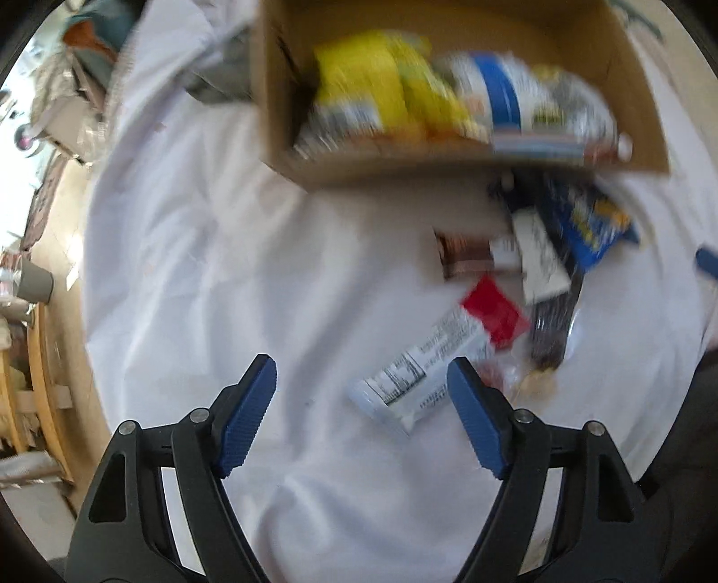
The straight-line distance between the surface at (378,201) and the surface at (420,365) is 10.2cm.
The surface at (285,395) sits 14.7cm from the camera.
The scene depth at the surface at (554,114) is 10.8cm.
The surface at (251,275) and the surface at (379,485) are 15.0cm apart.
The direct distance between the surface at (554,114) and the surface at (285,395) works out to 23.0cm.
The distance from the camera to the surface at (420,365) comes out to 14.2cm.
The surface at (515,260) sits 15.0cm from the camera.
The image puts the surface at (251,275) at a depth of 16.1cm.
